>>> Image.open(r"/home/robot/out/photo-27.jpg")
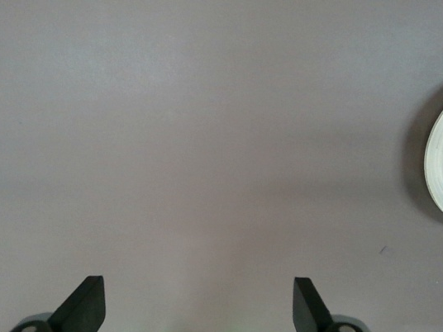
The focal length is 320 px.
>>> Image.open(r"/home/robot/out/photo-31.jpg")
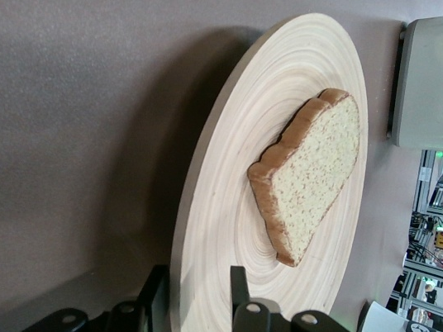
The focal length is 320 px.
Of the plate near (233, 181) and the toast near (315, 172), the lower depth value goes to the plate.
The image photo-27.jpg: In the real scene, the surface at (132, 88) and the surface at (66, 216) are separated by 29cm, point to point.
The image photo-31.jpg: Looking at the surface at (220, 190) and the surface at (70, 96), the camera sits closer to the surface at (70, 96).
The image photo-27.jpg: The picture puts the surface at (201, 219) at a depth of 63cm.
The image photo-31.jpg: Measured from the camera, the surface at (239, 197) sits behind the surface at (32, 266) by 9cm.
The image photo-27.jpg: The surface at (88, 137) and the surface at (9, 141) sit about 16cm from each other.
